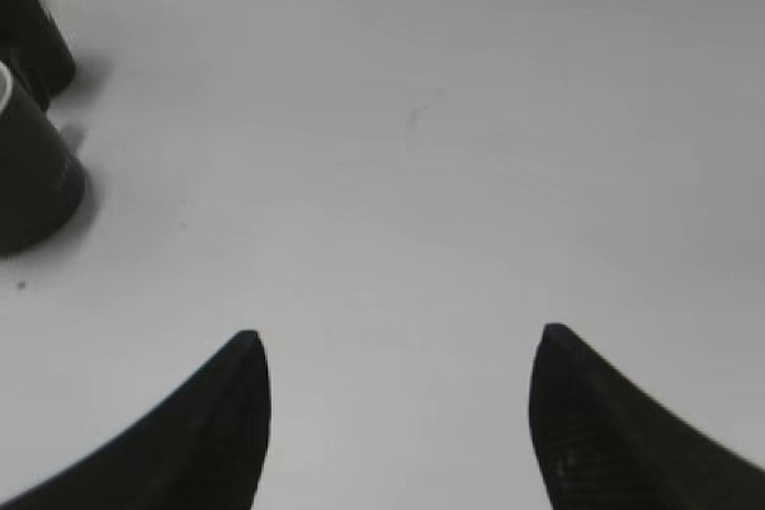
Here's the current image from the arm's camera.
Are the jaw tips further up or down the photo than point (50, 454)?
up
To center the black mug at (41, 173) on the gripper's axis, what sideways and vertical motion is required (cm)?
21.1 cm to the left; 4.1 cm down
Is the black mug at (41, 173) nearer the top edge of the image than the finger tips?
yes
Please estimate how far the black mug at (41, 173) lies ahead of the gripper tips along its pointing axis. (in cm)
26.6 cm
